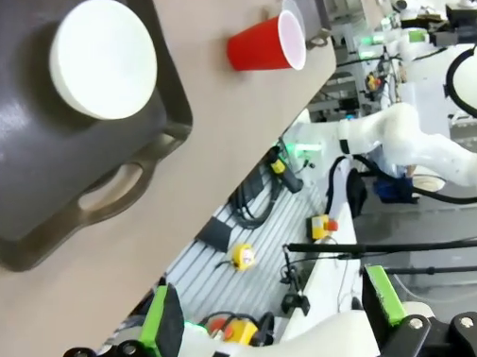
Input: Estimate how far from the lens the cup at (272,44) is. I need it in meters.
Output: roughly 0.502 m
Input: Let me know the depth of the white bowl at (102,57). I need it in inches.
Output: roughly 10.7 in
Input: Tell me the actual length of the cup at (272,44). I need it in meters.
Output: roughly 0.131 m
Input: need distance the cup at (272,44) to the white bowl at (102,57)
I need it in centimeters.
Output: roughly 29.2 cm
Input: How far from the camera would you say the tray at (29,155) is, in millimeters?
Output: roughly 254 mm
